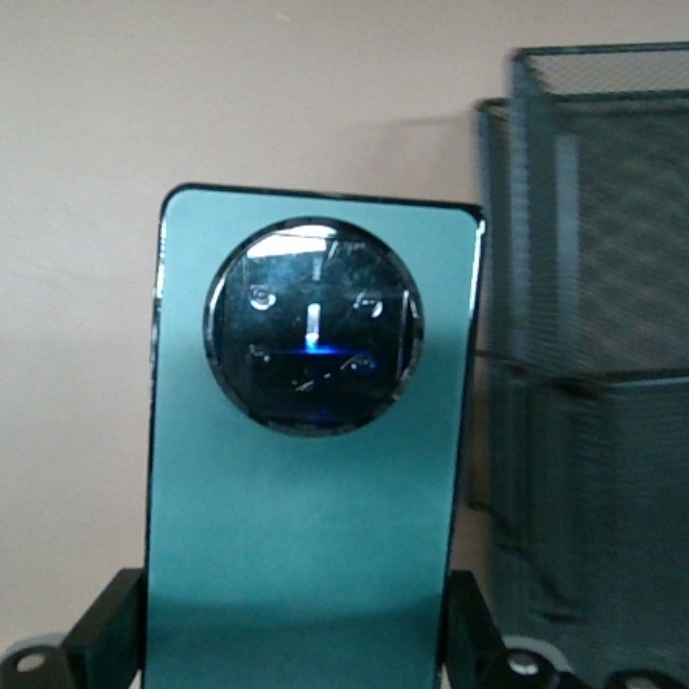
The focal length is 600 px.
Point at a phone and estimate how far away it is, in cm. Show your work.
Location: (313, 314)
Edges: (149, 463), (454, 486)
Span in pixels = √((454 - 149)² + (486 - 463)²) = 306 px
Real span ≈ 7.0 cm
Distance from the camera = focal length × real span / span in pixels = 600 × 7.0 / 306 = 13.7 cm
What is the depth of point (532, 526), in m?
0.271
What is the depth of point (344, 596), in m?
0.141
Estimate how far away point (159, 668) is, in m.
0.142
